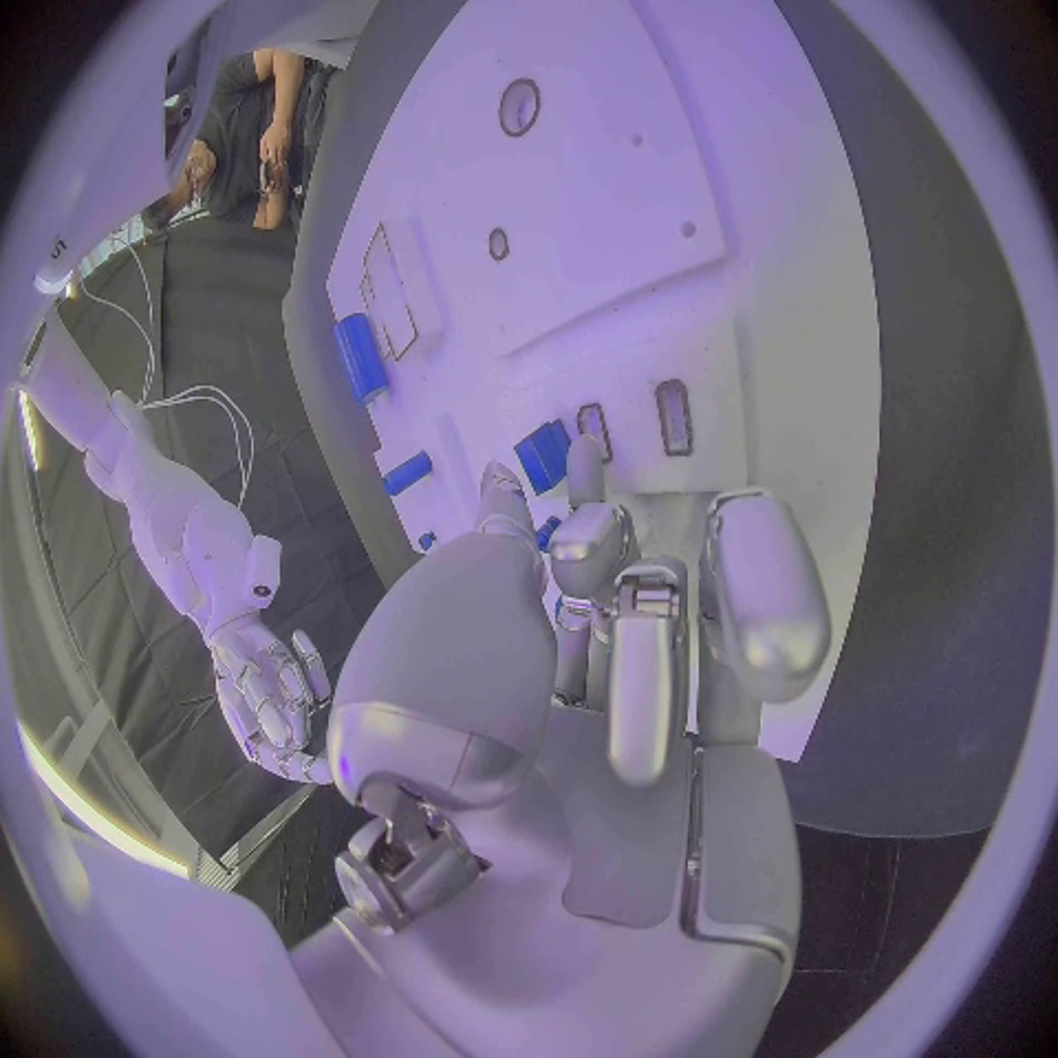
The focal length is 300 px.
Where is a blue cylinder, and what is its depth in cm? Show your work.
Position in the image: (362, 362)
Edges: (348, 319), (374, 398)
Size in pixels = √((374 − 348)² + (398 − 319)²) = 83 px
Actual size ≈ 6.1 cm
Depth = focal length × actual size ÷ size in pixels = 300 × 6.1 ÷ 83 = 22.0 cm
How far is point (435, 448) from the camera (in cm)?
21.4
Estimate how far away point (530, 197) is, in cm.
9.5
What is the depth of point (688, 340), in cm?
8.8
